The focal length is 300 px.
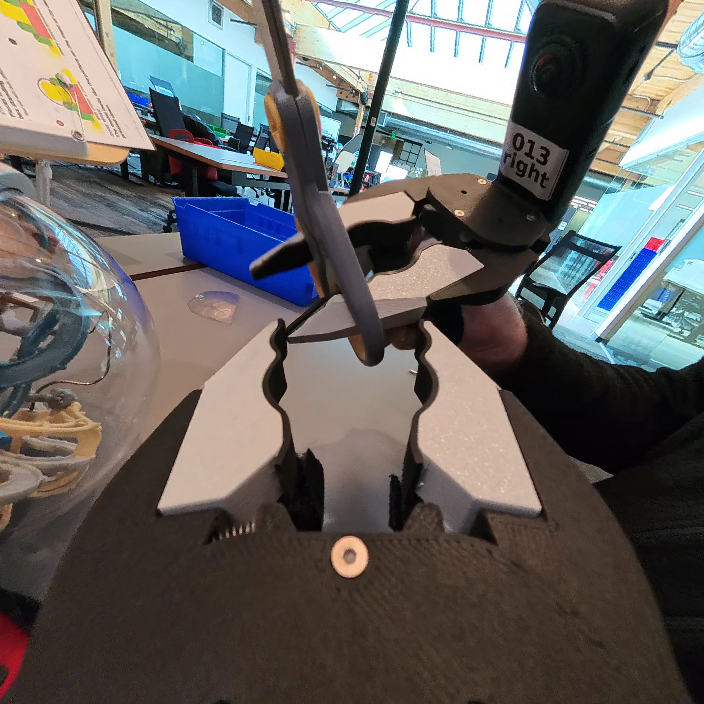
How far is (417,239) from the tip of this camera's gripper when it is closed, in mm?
78

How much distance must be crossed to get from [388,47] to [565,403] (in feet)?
5.162

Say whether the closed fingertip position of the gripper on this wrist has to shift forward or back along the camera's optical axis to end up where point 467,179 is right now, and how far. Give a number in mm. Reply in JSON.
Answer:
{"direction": "forward", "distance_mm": 32}

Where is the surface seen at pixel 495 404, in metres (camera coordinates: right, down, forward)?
(0.041, 0.015, 0.084)

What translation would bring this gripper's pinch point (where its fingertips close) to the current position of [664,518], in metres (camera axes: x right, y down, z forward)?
(0.201, 0.122, 0.038)

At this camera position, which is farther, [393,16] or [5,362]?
[393,16]

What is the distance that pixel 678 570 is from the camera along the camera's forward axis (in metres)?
0.163

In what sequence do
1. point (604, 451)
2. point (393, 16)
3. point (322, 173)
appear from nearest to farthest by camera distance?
1. point (322, 173)
2. point (604, 451)
3. point (393, 16)

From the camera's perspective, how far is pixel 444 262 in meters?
0.148

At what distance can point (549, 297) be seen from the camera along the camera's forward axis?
73.83 inches

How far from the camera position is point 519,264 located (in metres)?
0.152

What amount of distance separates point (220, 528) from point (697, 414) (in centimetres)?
40.3

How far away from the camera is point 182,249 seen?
0.598 meters

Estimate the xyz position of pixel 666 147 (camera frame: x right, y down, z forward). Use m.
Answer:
(4.348, -2.824, 4.080)

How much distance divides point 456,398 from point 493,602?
0.164ft

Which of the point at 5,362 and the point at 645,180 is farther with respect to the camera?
the point at 645,180

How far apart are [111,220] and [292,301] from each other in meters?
3.063

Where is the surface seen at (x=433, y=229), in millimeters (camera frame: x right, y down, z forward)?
(49, -73, 177)

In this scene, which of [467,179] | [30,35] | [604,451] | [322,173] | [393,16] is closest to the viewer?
[322,173]

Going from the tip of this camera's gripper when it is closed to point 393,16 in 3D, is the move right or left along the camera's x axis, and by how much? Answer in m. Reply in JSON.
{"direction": "right", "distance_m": 0.161}

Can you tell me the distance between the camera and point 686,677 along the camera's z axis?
5.26 inches

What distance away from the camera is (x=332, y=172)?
9.806ft

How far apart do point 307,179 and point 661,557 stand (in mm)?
279

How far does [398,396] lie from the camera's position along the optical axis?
39.6cm

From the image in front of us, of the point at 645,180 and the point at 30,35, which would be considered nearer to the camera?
the point at 30,35

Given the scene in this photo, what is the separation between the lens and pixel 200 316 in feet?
1.393

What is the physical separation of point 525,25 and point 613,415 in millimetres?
6715
